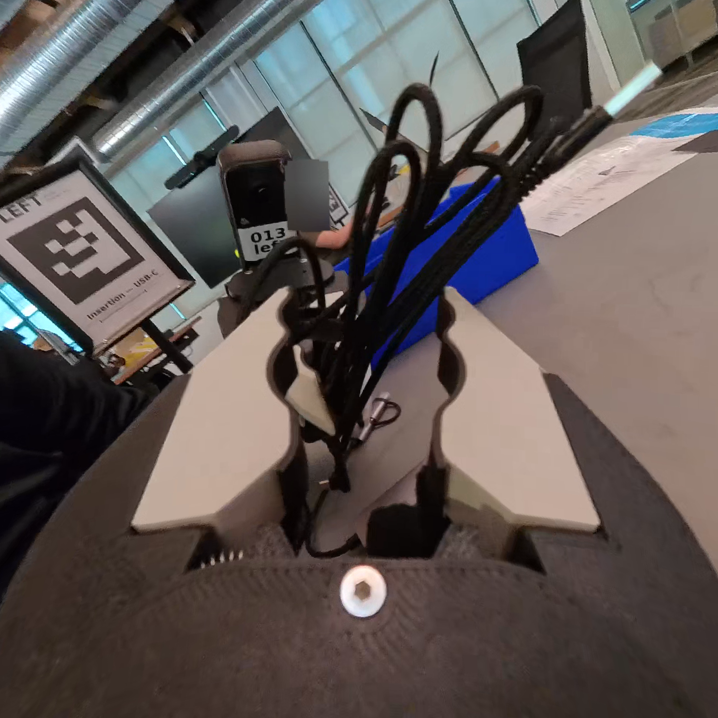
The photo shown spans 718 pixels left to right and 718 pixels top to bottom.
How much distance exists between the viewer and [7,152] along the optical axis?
3125 mm

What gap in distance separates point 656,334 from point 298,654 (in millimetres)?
277

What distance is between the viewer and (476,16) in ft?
13.019

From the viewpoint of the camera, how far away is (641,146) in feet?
1.705

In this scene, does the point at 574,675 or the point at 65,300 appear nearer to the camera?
the point at 574,675

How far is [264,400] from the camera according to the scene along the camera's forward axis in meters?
0.085

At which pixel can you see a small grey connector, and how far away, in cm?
(376, 411), 35.8 cm

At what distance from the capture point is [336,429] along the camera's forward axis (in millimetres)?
170

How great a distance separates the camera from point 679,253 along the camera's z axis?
286mm

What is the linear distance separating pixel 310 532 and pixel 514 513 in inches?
9.90

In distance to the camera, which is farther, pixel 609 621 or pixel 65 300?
pixel 65 300

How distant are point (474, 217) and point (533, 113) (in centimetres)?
4.5

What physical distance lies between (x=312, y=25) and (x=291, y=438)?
561.4cm

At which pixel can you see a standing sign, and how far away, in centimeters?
(74, 254), 72.8 centimeters

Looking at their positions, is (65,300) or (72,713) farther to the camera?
(65,300)

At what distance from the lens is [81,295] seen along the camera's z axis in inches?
29.06

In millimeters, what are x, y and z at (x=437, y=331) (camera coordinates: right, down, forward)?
(27, -10, 129)

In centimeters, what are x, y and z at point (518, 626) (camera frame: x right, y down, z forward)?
(1.9, 3.2, 4.9)

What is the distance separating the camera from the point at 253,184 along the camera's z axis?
22.6 cm
